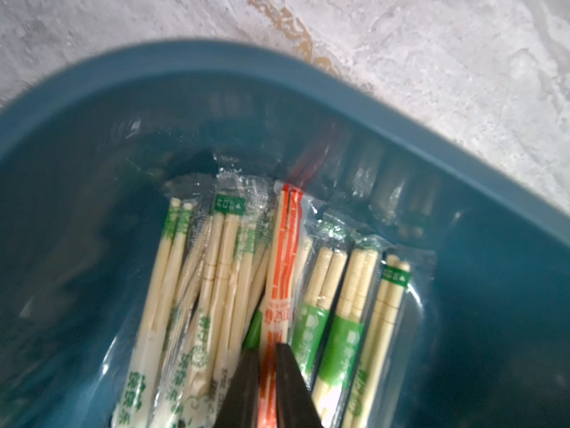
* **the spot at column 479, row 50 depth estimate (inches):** 5.0
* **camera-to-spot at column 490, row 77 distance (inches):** 5.0
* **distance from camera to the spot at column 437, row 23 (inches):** 4.8
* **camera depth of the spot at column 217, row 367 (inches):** 3.2
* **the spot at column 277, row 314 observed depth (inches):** 3.6
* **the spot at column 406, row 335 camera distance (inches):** 4.3
